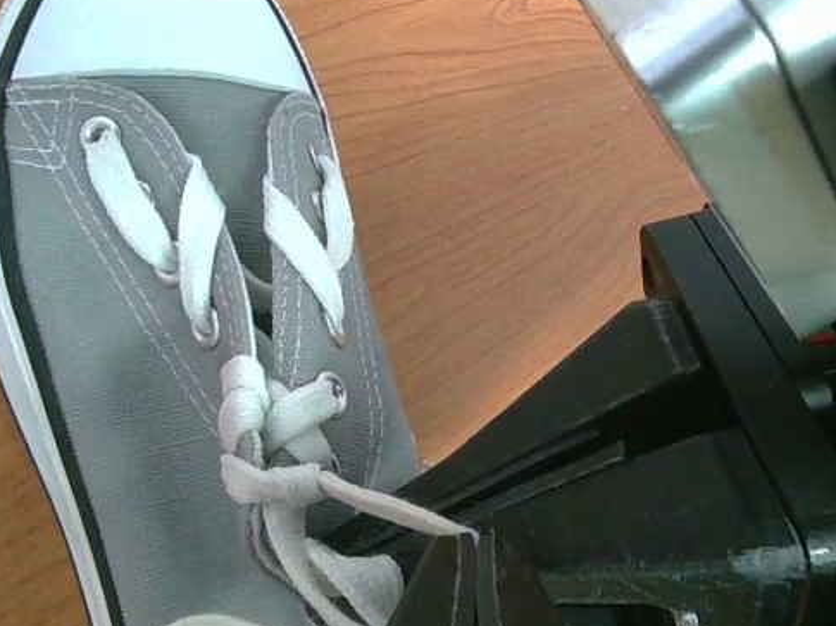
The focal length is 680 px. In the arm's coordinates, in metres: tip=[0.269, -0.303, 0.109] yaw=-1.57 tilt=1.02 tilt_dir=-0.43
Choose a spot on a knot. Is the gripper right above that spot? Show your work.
Knot: pixel (290, 483)
Where the gripper would land: (319, 603)
Offset right in the image ≈ -0.019 m
Offset up in the image ≈ 0.017 m
Image right, in the arm's axes = (cos(yaw), sin(yaw)) = (cos(-1.57), sin(-1.57)) = (0.001, -1.000)
Image up, in the arm's axes = (-sin(yaw), cos(yaw)) = (1.000, 0.001)
Move = offset right × image right + offset up × image up = -0.019 × (0.001, -1.000) + 0.017 × (1.000, 0.001) = (0.017, 0.019) m
Goal = tip + move = (0.269, -0.303) + (0.017, 0.019) = (0.286, -0.284) m
Distance to move = √(0.017² + 0.019²) = 0.025 m
Lined up (within 0.02 m)? 0.025 ≥ 0.02, so no
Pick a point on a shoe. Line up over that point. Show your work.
Shoe: pixel (155, 221)
Where the gripper would land: (319, 603)
Offset right in the image ≈ -0.047 m
Offset up in the image ≈ 0.074 m
Image right, in the arm's axes = (cos(yaw), sin(yaw)) = (cos(-1.57), sin(-1.57)) = (0.001, -1.000)
Image up, in the arm's axes = (-sin(yaw), cos(yaw)) = (1.000, 0.001)
Move = offset right × image right + offset up × image up = -0.047 × (0.001, -1.000) + 0.074 × (1.000, 0.001) = (0.074, 0.047) m
Goal = tip + move = (0.269, -0.303) + (0.074, 0.047) = (0.343, -0.256) m
Distance to move = √(0.074² + 0.047²) = 0.088 m
Lined up before moving (within 0.02 m)? 0.088 ≥ 0.02, so no
